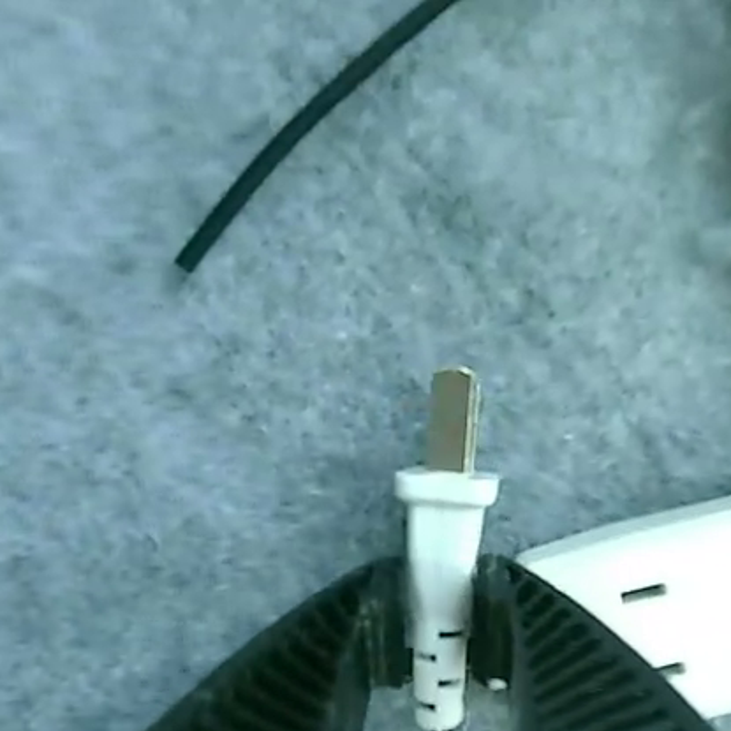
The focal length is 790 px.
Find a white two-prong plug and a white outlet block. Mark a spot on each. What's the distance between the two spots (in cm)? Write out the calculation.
White two-prong plug: pixel (448, 497), depth ≈ 11.2 cm
White outlet block: pixel (726, 590), depth ≈ 11.8 cm
Gap across the image ≈ 4.4 cm
Depth gap = 11.8 - 11.2 = 0.6 cm
Total distance = sqrt(gap across the image^2 + depth gap^2) = sqrt(4.4^2 + 0.6^2) = 4.4 cm
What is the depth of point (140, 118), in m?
0.13
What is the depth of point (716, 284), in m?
0.14
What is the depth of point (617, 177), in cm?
13.7
